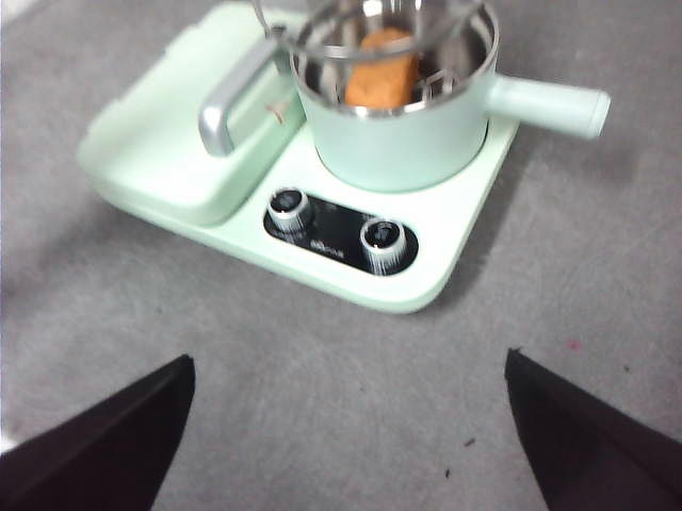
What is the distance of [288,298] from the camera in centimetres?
41.6

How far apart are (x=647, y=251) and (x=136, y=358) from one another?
1.413ft

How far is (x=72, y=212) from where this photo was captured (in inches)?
20.21

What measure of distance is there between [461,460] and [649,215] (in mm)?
261

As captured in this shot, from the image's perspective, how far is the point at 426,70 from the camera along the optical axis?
1.312 feet

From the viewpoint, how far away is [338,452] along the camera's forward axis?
342 millimetres

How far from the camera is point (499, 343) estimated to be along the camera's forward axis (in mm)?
369

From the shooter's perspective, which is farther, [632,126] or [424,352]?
[632,126]

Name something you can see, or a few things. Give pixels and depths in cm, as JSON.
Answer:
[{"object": "potato", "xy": [383, 69], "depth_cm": 36.1}, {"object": "pot", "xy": [400, 128], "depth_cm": 33.6}, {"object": "grey table", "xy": [321, 363], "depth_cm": 38.0}]

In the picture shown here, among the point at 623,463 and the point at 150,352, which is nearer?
the point at 623,463

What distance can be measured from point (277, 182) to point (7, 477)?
36.2cm

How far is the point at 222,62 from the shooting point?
46.6cm

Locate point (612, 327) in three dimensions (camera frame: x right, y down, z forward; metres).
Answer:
(0.197, 0.055, 0.362)

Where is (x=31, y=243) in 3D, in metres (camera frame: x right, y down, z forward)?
(-0.328, -0.011, 0.498)

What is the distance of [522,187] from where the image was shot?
1.460 ft

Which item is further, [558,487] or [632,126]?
[632,126]

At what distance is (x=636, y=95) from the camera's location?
48.8 centimetres

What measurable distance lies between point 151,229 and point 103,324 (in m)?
0.104
